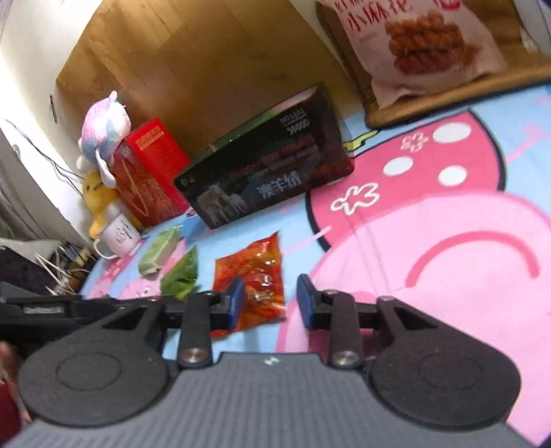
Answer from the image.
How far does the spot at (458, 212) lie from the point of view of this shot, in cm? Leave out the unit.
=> 12.8
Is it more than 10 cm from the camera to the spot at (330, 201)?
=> Yes.
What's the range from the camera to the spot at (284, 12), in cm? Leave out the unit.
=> 30.9
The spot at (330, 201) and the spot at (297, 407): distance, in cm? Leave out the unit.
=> 19.9
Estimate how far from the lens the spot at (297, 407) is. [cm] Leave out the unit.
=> 4.1
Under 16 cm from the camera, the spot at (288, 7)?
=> No.
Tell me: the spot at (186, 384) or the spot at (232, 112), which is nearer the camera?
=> spot at (186, 384)
